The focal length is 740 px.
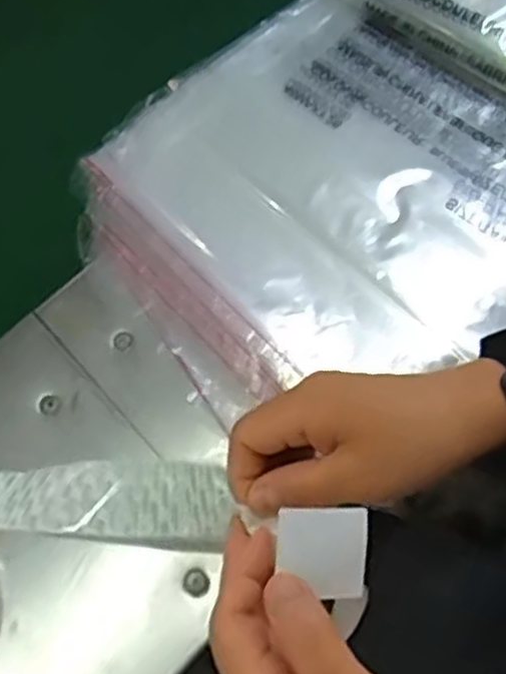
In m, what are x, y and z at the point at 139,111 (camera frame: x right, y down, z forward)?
(-0.087, -0.173, 0.563)

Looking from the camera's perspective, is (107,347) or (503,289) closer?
(503,289)

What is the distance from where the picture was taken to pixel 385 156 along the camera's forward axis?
500 mm

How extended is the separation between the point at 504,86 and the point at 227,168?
20.5 centimetres

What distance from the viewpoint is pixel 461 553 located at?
0.48 meters

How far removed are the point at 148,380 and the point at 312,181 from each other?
0.17 metres

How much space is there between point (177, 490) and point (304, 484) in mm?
98

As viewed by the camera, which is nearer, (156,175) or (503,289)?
(503,289)

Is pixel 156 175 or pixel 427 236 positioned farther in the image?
pixel 156 175

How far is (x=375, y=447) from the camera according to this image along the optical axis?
1.085ft

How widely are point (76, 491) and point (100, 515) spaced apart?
19 mm

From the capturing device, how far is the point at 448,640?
0.47 meters

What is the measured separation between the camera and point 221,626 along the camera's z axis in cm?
31.6

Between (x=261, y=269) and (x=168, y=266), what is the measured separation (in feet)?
0.21

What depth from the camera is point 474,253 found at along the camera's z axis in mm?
467

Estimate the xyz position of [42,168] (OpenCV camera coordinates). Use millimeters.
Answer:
(-227, -184, 814)

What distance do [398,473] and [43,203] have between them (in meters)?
0.62

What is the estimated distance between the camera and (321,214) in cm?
49.5

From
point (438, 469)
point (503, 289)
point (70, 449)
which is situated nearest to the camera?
point (438, 469)

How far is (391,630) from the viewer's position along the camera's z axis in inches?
18.78

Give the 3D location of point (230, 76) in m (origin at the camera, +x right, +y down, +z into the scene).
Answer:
(-0.017, -0.198, 0.550)

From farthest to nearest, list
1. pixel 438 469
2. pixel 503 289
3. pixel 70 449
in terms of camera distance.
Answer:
pixel 70 449, pixel 503 289, pixel 438 469

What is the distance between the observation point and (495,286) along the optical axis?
45.7 centimetres
